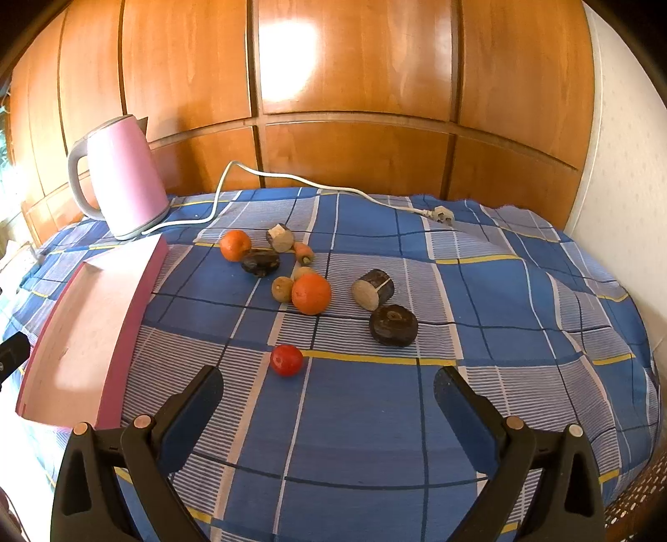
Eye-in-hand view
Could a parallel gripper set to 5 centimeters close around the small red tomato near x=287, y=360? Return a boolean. True
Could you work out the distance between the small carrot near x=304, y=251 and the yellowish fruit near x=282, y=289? Looks like 7 centimeters.
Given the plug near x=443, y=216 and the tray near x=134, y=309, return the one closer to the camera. The tray is closer to the camera.
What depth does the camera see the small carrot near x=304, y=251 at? Estimated at 30 centimeters.
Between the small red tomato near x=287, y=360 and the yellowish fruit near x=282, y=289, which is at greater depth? That's the yellowish fruit.
